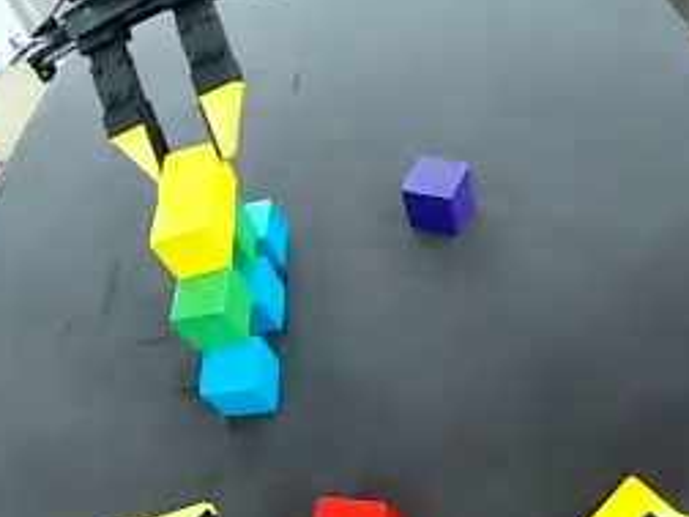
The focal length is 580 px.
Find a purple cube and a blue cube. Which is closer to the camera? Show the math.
Purple cube: at (438, 184), depth: about 31.3 cm
Blue cube: at (239, 376), depth: about 26.5 cm
Depths: 26.5 < 31.3
Closer: blue cube
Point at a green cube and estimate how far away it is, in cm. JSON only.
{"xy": [214, 305], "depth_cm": 25.2}
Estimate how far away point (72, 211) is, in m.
0.41
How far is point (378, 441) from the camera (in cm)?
27.0
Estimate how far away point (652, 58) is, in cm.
40.4
